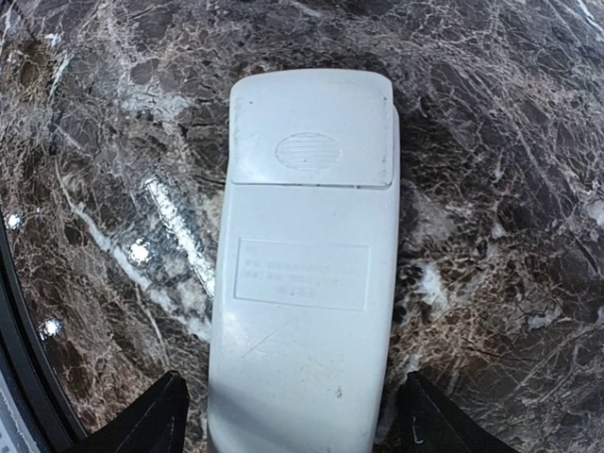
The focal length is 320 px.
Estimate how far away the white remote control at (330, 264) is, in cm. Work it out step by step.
Physical size: about 5.1 cm
Endpoints: (218, 256), (394, 270)
Size in the image = sqrt((394 - 218)^2 + (270 - 256)^2) = 177 px
Depth = focal length * physical size / size in the image = 320 * 5.1 / 177 = 9.2 cm
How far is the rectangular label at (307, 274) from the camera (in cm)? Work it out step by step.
Physical size: about 3.7 cm
Endpoints: (237, 269), (366, 279)
Size in the image = sqrt((366 - 237)^2 + (279 - 269)^2) = 129 px
Depth = focal length * physical size / size in the image = 320 * 3.7 / 129 = 9.2 cm
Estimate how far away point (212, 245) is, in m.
0.115
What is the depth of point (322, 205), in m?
0.091
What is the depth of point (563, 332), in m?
0.086
